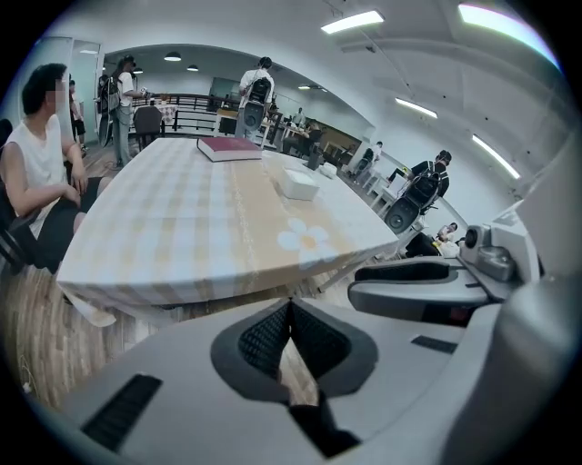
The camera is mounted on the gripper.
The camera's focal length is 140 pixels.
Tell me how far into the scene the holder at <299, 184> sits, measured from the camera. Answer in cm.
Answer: The depth is 43.5 cm.
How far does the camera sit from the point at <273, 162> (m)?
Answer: Looks like 0.675 m.
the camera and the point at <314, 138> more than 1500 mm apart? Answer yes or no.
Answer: Yes.
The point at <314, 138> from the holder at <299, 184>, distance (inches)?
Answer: Close to 111.7 in.
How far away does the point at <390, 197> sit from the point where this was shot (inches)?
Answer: 71.3 in, roughly.
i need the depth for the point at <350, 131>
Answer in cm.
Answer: That's 419.5 cm.
